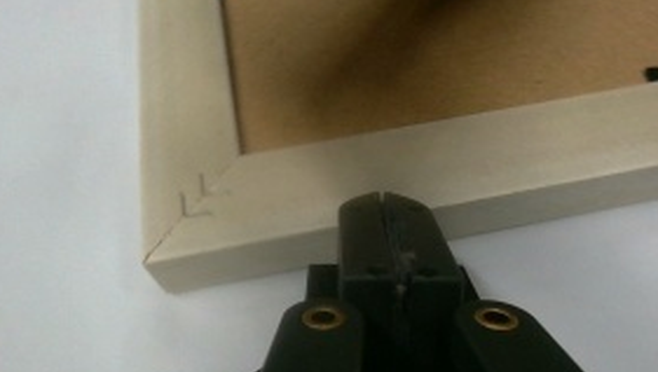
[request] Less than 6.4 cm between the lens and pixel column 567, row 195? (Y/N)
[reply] N
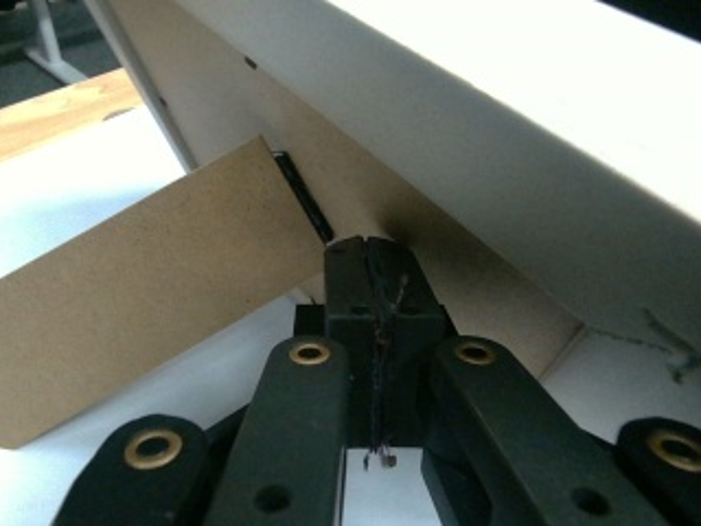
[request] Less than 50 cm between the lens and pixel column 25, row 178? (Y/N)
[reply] Y
